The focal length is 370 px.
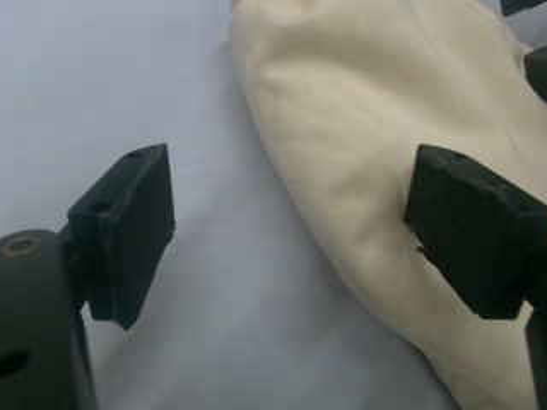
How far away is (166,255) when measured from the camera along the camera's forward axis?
12.3cm

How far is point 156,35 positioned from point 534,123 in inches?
6.02

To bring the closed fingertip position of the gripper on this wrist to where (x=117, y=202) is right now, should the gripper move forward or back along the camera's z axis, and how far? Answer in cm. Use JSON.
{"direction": "back", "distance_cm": 3.1}

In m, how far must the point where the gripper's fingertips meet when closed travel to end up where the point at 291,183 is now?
0.003

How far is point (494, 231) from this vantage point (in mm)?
75

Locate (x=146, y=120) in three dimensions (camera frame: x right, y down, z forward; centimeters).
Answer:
(-4.9, -3.2, 14.1)

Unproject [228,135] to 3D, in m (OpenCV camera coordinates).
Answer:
(-0.018, -0.027, 0.145)

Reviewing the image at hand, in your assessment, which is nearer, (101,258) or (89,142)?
(101,258)

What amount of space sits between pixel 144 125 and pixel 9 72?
0.055 m

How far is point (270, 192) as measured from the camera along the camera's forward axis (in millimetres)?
139

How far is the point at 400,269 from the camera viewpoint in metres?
0.098

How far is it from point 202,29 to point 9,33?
0.076 metres

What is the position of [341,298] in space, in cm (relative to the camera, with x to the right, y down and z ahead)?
(2.3, 3.2, 12.9)

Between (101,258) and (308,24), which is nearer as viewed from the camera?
(101,258)

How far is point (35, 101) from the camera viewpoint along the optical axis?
13.5cm

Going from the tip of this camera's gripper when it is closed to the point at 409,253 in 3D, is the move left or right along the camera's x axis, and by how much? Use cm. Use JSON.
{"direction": "right", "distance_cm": 3.4}

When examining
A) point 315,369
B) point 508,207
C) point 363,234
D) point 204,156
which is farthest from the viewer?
point 204,156

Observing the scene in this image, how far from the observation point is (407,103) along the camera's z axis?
11.1cm

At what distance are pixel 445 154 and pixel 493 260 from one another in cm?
3.1

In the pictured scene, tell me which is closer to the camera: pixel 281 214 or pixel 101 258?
pixel 101 258

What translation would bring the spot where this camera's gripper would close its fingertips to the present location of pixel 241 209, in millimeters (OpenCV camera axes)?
(-14, 6, 27)

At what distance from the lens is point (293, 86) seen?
10.7 centimetres

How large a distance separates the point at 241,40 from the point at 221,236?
65 millimetres

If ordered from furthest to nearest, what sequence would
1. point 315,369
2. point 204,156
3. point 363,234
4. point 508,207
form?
1. point 204,156
2. point 315,369
3. point 363,234
4. point 508,207

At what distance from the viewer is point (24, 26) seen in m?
0.147

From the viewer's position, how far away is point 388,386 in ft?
0.397

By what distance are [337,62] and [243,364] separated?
0.096 metres
